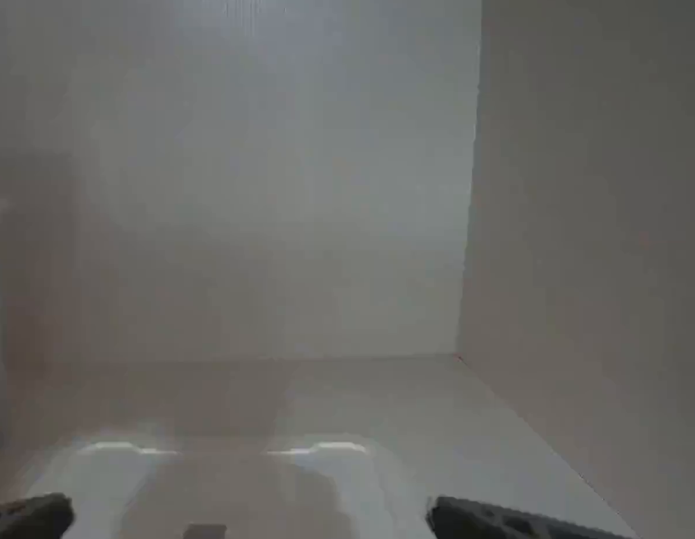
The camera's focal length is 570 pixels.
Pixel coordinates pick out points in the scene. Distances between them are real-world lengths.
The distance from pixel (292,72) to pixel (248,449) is 420 millimetres.
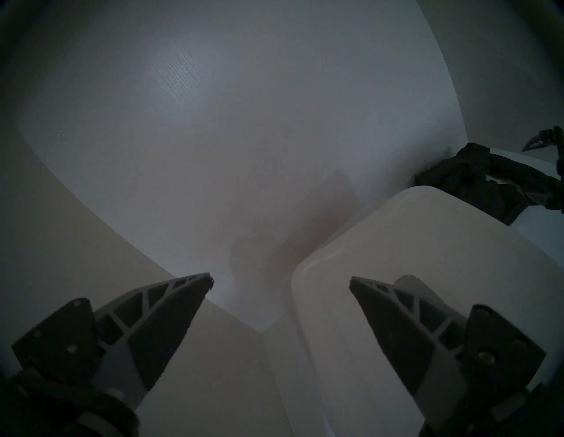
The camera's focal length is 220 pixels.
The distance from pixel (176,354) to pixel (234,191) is 330 millimetres.
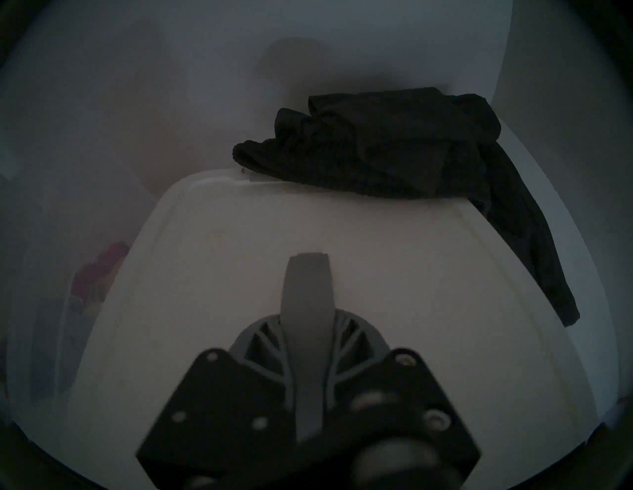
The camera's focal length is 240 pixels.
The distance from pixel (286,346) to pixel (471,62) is 460 millimetres.
